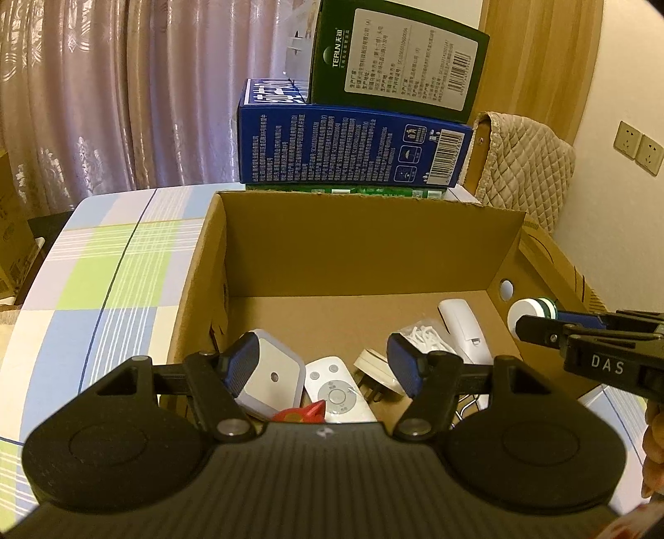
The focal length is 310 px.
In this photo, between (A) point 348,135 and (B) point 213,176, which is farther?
(B) point 213,176

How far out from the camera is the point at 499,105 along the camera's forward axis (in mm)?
543

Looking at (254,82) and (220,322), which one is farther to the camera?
(254,82)

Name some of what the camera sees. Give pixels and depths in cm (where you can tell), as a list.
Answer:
- white remote (336, 392): 24.4 cm
- checked tablecloth (103, 286): 31.2 cm
- red toy (305, 413)

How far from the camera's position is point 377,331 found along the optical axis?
1.039ft

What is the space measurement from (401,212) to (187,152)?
121.5cm

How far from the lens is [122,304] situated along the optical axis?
297 mm

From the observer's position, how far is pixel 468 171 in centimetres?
61.6

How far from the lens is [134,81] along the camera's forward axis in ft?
2.83

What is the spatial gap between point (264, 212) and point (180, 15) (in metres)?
1.17

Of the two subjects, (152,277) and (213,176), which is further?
(213,176)

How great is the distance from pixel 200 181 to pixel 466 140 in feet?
4.08

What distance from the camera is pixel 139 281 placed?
0.33 metres

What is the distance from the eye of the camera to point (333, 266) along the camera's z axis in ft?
1.03

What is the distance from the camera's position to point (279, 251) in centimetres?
29.4

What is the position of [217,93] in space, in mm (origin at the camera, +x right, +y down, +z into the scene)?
(-438, -695, 1073)

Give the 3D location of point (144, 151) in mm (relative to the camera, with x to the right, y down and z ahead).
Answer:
(-750, -469, 1075)
